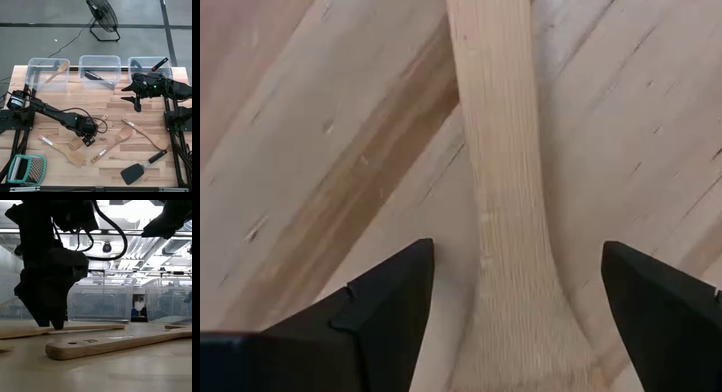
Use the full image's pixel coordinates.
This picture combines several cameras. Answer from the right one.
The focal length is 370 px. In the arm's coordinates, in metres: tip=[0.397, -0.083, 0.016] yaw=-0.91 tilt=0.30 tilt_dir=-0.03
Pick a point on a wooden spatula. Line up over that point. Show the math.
Wooden spatula: pixel (503, 183)
Where the gripper would land: (516, 260)
Error right in the picture ≈ -0.005 m
Error up in the picture ≈ 0.023 m
Picture right, in the arm's axes = (cos(yaw), sin(yaw)) = (cos(-0.91), sin(-0.91)) = (0.614, -0.790)
Picture up, in the arm's axes = (-sin(yaw), cos(yaw)) = (0.790, 0.614)
Move = error right × picture right + error up × picture up = -0.005 × (0.614, -0.790) + 0.023 × (0.790, 0.614) = (0.015, 0.018) m
Goal = tip + move = (0.397, -0.083) + (0.015, 0.018) = (0.412, -0.065) m
Length of the move = √(0.015² + 0.018²) = 0.023 m
Lined up already (within 0.02 m)? 0.023 ≥ 0.02, so no
